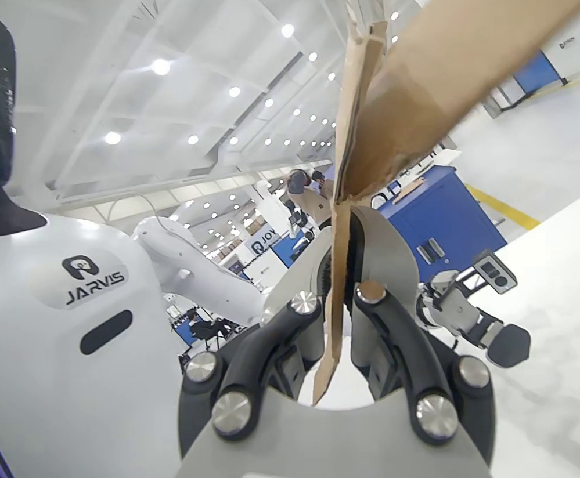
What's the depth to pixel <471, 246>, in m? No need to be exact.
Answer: 1.19 m.
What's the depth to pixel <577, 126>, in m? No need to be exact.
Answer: 2.33 m.
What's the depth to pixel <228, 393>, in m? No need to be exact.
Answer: 0.07 m.
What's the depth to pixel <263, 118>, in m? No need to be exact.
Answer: 6.12 m.
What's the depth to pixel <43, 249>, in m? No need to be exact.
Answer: 0.32 m.
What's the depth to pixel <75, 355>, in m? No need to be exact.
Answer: 0.30 m.
